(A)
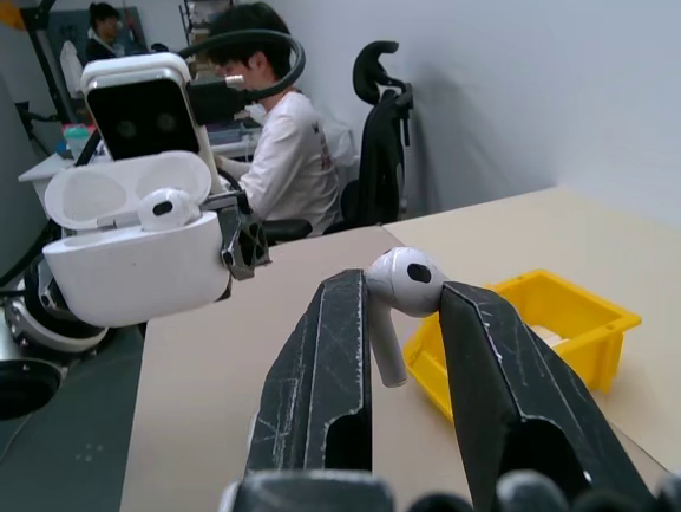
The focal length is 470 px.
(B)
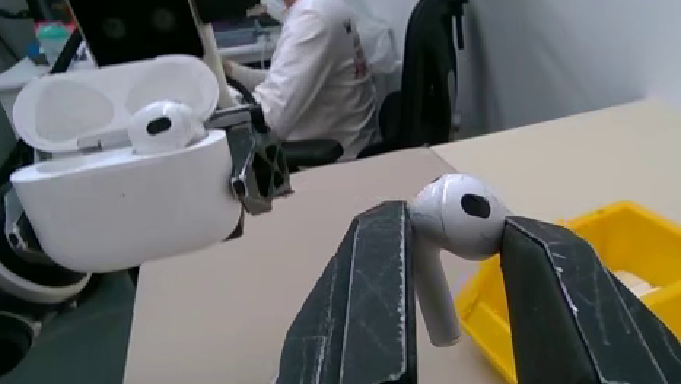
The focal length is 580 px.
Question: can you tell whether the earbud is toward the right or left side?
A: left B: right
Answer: A

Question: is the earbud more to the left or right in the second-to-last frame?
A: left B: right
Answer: A

